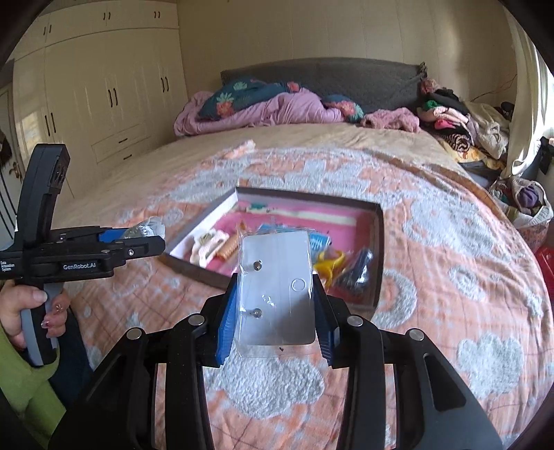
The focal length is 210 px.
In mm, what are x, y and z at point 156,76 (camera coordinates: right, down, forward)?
(-1486, -1882, 1843)

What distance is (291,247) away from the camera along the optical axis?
119 mm

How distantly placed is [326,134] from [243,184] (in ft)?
2.319

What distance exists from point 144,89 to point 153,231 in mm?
2700

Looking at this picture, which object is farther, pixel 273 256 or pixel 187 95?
pixel 187 95

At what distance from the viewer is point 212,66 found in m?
2.040

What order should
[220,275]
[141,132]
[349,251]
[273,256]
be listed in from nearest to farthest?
[273,256], [220,275], [349,251], [141,132]

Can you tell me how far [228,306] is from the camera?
0.086 m

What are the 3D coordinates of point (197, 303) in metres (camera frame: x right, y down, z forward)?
(-0.104, 0.101, 0.259)

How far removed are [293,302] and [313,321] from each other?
1.4 centimetres

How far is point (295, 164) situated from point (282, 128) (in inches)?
30.05

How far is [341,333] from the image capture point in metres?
0.071

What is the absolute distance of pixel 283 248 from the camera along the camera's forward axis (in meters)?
0.120

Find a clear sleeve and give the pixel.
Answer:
(277, 287)

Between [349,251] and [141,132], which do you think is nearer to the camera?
[349,251]

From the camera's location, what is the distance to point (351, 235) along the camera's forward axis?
34.0 centimetres

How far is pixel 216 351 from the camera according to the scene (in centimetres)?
6.2

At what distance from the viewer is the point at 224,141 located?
1.134m

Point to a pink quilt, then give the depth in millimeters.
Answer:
(269,107), 1369 millimeters
